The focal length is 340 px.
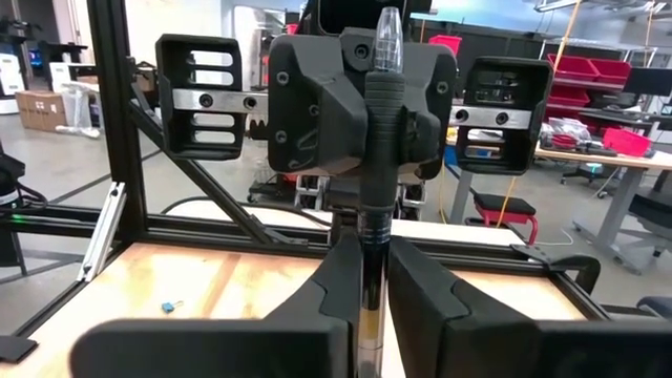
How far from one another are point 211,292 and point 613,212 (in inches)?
120.42

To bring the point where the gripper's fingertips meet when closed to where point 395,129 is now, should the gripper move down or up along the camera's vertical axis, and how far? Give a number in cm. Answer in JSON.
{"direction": "up", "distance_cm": 3.6}

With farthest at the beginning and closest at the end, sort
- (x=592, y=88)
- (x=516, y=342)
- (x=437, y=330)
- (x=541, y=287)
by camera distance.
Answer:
(x=592, y=88)
(x=541, y=287)
(x=437, y=330)
(x=516, y=342)

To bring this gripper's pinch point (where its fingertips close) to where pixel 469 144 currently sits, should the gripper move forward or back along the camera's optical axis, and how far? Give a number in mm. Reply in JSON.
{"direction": "forward", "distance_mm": 70}

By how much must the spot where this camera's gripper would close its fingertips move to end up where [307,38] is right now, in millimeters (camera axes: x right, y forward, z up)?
(-24, 33, 83)

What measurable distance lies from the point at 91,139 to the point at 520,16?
18.108 ft

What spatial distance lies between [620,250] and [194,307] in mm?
3075

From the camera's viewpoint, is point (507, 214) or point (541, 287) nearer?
point (541, 287)

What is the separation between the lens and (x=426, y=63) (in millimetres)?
144

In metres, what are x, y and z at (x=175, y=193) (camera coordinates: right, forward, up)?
(-1.296, 2.702, -0.025)

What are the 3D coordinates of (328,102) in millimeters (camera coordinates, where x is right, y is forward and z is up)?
(-3, 111, 29)

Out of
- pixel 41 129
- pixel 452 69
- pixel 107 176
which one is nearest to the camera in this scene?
pixel 452 69

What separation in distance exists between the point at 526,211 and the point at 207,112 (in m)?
2.433

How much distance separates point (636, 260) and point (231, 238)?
2.997 m

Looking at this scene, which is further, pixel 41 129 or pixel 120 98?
pixel 41 129

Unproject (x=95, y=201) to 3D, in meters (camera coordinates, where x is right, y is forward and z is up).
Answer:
(-1.825, 2.524, -0.078)

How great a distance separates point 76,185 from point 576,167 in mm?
5457

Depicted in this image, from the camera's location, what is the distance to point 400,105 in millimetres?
95

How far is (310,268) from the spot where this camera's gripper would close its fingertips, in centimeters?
45.5

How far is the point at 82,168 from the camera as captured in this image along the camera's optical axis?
10.002 feet

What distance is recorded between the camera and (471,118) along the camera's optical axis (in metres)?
0.171

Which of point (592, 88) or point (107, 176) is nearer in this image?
point (107, 176)

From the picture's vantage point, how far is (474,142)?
0.178 meters

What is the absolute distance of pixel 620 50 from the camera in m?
4.311

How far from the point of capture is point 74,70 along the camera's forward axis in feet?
12.974

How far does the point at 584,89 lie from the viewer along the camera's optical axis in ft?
13.985

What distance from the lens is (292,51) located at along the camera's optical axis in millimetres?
141
